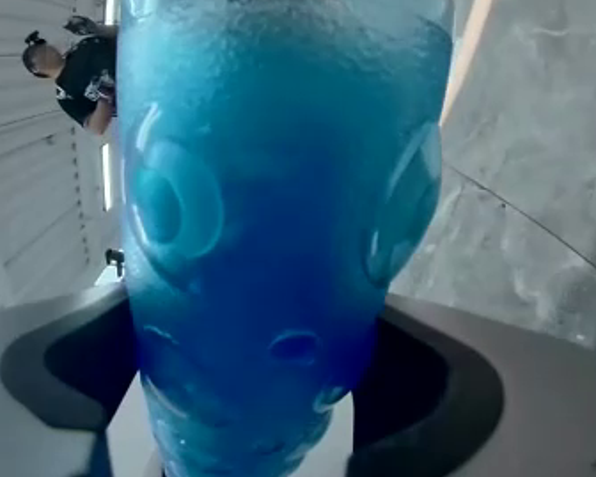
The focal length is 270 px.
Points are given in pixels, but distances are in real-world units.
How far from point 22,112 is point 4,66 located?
0.580 meters

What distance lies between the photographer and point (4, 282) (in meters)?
2.078

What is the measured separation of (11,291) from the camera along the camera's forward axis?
2206 mm

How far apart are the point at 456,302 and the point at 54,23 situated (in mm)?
4105

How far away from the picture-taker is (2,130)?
1589 millimetres

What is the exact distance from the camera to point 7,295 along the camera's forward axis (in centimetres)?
214.9

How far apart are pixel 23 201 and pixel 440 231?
3.856 m

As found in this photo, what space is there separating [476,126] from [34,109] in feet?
12.496

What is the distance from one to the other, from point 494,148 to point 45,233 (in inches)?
169.85

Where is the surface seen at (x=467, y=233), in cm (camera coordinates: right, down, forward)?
(20.8, 0.3, 32.2)

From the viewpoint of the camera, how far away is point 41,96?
1.957 m

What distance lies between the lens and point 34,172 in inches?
88.44

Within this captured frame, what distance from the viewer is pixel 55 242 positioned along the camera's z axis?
2974 millimetres

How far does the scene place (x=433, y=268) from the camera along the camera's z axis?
1.256 feet

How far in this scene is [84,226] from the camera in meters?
3.602

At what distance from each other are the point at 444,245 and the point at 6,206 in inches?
145.39

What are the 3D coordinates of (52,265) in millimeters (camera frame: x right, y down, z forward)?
(-3396, 617, 2963)

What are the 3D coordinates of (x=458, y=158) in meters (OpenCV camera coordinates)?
(0.217, -0.094, 0.333)
